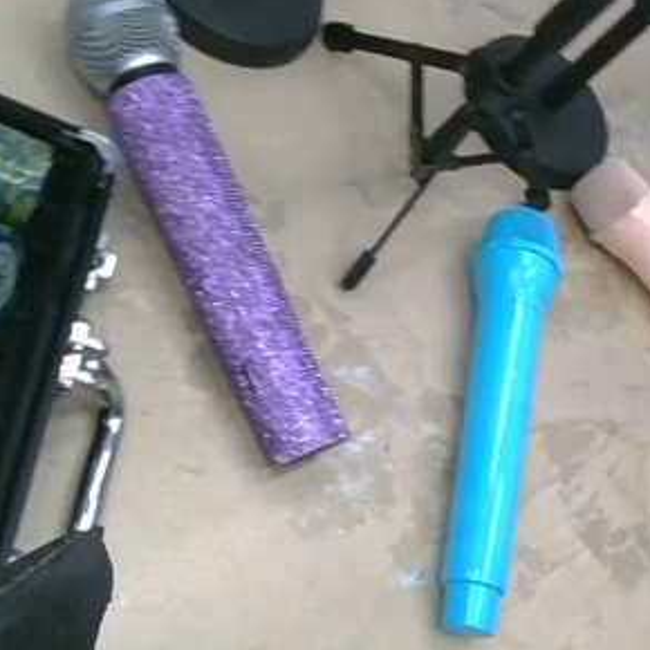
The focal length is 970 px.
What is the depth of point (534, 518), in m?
0.513
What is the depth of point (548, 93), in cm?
59.4
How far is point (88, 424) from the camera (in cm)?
39.5
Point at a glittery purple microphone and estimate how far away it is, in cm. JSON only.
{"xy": [122, 25], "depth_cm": 42.3}
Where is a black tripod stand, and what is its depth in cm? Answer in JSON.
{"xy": [530, 104], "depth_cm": 61.0}
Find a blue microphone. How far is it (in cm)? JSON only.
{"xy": [516, 254], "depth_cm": 51.6}
